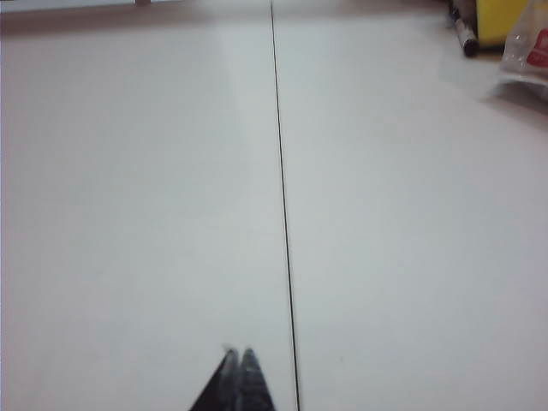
In the real scene, the plastic wrapper at <527, 50> and the yellow box at <502, 16> are separated by ten centimetres, point to point.
The yellow box at <502, 16> lies at roughly forty-two centimetres from the camera.
Comparing the spot at <504, 76> with the spot at <266, 276>, the object at greater depth is the spot at <504, 76>.
The range from the camera to the spot at <503, 163> is thirty centimetres.
The range from the camera to the plastic wrapper at <527, 50> is thirty-five centimetres.
